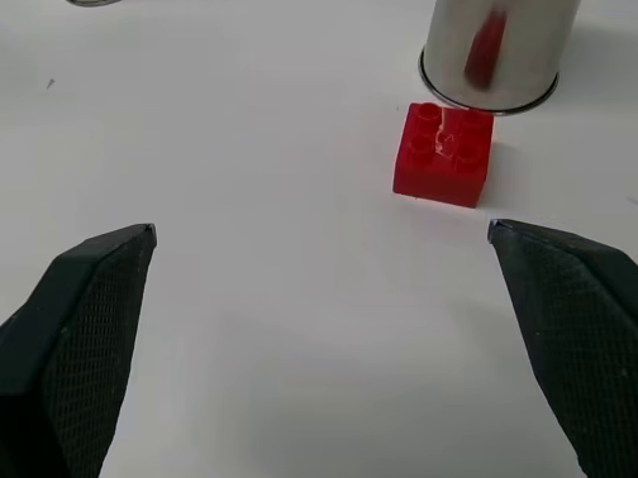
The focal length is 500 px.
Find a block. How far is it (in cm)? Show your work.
Pixel: (444, 154)
Edge pixels: (436, 200), (451, 109)
Size in the image = √((451 - 436)² + (200 - 109)²) = 92 px
True size ≈ 3.6 cm
Depth = focal length · true size / size in the image = 500 · 3.6 / 92 = 19.6 cm
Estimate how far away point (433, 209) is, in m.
0.19
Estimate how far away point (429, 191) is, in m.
0.19
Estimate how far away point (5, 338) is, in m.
0.06
